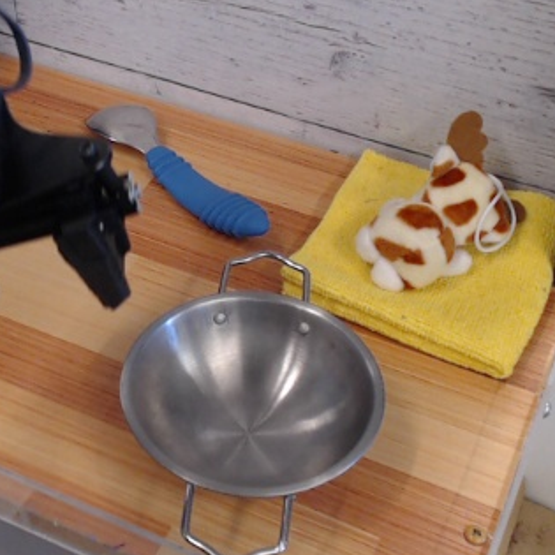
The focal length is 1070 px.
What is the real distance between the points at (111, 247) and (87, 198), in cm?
2.0
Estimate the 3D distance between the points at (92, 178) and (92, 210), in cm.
1.2
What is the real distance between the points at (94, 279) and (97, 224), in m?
0.027
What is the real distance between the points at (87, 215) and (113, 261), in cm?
2.4
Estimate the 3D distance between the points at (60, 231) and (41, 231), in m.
0.015
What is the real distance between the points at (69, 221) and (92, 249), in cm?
1.4
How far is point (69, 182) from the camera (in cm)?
32.3
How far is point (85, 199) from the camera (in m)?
0.333
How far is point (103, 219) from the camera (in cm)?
34.1
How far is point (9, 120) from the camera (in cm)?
34.4
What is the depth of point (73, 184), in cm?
33.4
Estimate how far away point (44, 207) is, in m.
0.344
